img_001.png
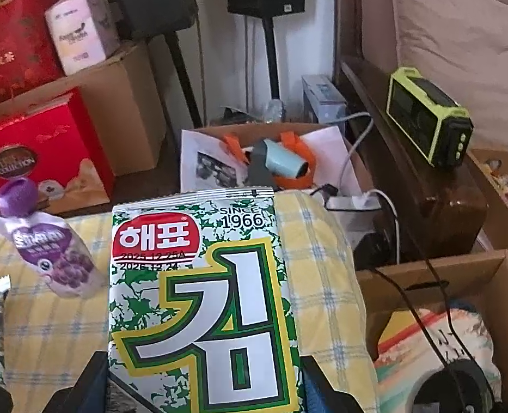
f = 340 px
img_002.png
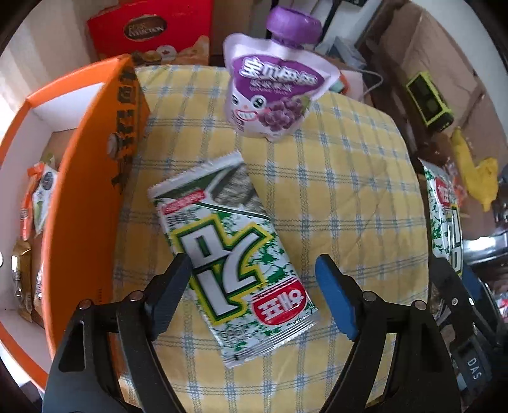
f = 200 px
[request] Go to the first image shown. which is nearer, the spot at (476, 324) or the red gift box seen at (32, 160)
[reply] The spot at (476, 324)
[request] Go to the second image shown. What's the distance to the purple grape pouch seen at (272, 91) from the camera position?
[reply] Approx. 12.5 centimetres
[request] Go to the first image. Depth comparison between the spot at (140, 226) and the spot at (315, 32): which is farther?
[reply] The spot at (315, 32)
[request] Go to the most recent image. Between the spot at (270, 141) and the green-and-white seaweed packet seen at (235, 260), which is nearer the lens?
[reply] The green-and-white seaweed packet seen at (235, 260)
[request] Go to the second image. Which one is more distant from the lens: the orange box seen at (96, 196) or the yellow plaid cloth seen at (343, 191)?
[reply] The yellow plaid cloth
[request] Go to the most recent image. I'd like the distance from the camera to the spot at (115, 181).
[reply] Approx. 11.6 centimetres
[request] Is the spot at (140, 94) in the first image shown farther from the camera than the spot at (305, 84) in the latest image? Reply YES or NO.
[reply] YES
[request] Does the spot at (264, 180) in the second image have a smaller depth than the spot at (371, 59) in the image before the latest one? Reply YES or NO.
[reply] YES
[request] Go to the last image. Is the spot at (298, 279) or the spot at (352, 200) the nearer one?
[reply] The spot at (298, 279)
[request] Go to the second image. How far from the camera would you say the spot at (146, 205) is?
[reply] Approx. 13.8 centimetres
